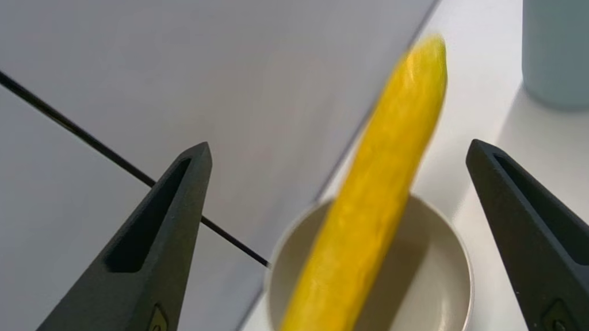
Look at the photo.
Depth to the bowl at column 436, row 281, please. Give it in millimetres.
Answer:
256
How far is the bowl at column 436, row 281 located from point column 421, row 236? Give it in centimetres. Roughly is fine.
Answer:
3
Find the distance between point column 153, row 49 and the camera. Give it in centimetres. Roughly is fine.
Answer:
19
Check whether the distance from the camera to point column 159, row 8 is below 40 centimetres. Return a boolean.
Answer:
True
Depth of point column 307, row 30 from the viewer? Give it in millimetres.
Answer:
265
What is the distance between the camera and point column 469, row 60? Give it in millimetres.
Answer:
348
